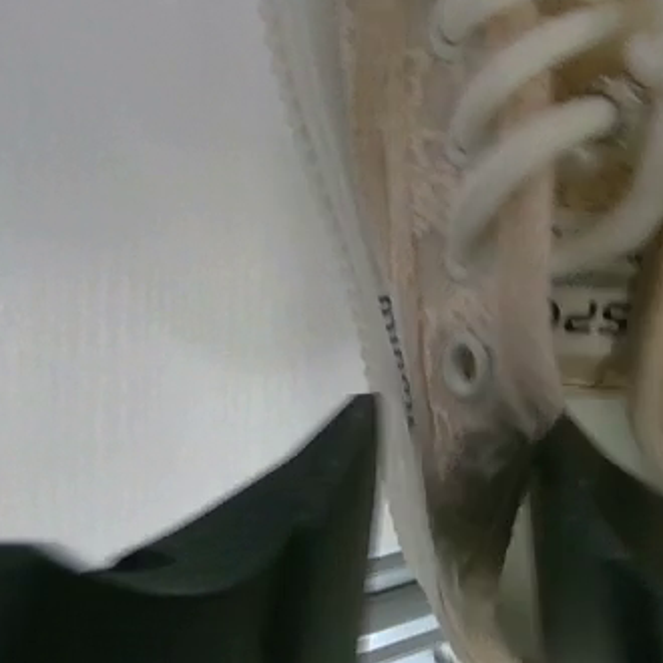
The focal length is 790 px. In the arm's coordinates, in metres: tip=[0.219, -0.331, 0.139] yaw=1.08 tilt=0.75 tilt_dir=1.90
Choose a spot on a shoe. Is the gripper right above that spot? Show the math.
Shoe: pixel (489, 59)
Going straight down, the gripper lands at: (240, 259)
Error right in the image ≈ -0.004 m
Error up in the image ≈ 0.066 m
Image right, in the arm's axes = (cos(yaw), sin(yaw)) = (cos(1.08), sin(1.08)) = (0.471, 0.882)
Image up, in the arm's axes = (-sin(yaw), cos(yaw)) = (-0.882, 0.471)
Move = error right × image right + error up × image up = -0.004 × (0.471, 0.882) + 0.066 × (-0.882, 0.471) = (-0.060, 0.028) m
Goal = tip + move = (0.219, -0.331) + (-0.060, 0.028) = (0.159, -0.303) m
Distance to move = √((-0.060)² + 0.028²) = 0.066 m
Lined up (within 0.02 m)? 0.066 ≥ 0.02, so no
